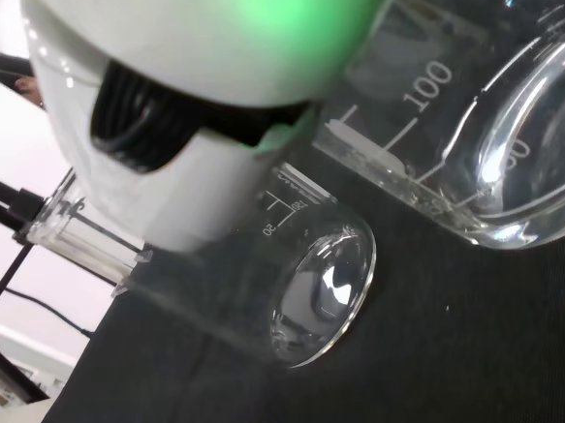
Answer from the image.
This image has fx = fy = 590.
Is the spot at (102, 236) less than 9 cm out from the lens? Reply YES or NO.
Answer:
NO.
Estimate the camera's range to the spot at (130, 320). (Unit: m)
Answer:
0.410
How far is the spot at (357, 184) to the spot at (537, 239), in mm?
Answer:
105
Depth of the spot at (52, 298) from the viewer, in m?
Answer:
1.577
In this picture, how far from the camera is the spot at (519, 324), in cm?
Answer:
13.6
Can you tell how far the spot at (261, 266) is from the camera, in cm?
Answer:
22.7
